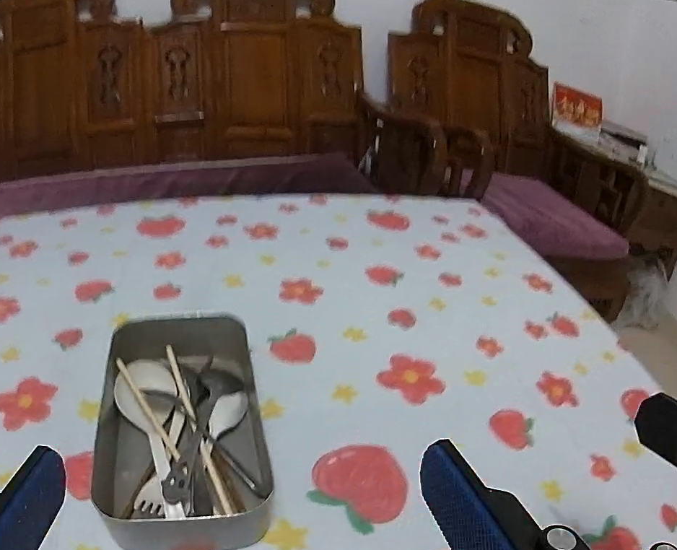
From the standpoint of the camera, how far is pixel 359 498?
1.024ft

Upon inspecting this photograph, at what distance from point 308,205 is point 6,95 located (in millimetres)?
1140

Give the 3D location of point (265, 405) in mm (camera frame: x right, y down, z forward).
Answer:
(-63, 116, 381)

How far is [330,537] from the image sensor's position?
27.9cm

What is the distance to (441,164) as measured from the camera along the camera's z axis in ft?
3.074

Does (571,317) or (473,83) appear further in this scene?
(473,83)

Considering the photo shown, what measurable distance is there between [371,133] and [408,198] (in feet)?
1.711

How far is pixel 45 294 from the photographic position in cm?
47.6

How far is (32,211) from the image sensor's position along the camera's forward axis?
0.932 m

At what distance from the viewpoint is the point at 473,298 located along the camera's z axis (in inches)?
23.16

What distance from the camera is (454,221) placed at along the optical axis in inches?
32.06

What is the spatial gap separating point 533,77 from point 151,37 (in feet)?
4.576

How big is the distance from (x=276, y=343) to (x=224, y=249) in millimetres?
218

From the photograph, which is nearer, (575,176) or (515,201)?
(515,201)

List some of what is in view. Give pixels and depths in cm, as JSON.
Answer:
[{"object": "metal tin", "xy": [182, 525], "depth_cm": 22.7}, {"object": "flowered tablecloth", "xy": [390, 294], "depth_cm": 56.6}]

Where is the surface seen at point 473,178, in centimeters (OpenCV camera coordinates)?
(32.6, -23.0, 101.0)

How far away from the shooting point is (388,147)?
3.887 feet

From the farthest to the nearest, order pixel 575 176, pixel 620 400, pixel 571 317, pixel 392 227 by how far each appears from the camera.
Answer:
pixel 575 176 → pixel 392 227 → pixel 571 317 → pixel 620 400
